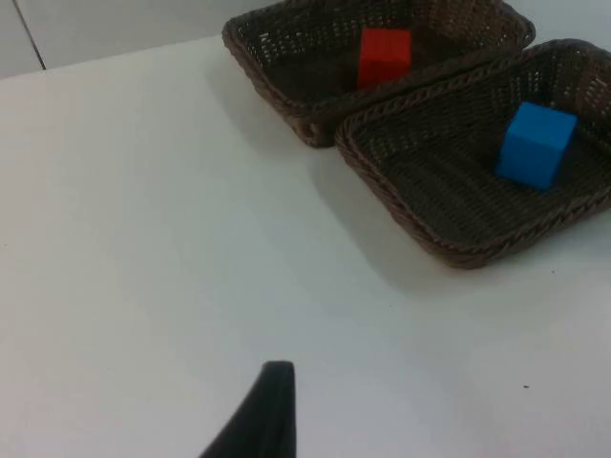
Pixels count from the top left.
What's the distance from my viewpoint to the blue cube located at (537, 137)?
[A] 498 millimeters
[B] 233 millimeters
[A]
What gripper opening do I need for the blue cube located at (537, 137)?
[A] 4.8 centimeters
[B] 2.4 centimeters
[A]
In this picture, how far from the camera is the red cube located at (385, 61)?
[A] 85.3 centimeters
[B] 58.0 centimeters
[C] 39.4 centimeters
[B]
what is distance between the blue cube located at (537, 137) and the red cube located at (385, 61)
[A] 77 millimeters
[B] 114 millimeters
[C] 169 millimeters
[C]
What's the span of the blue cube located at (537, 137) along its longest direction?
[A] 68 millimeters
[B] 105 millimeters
[A]
